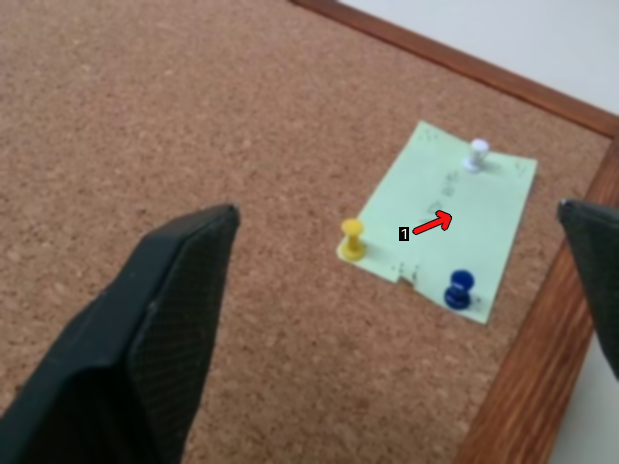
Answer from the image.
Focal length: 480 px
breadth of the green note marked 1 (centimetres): 5.0
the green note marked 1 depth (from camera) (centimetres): 16.5
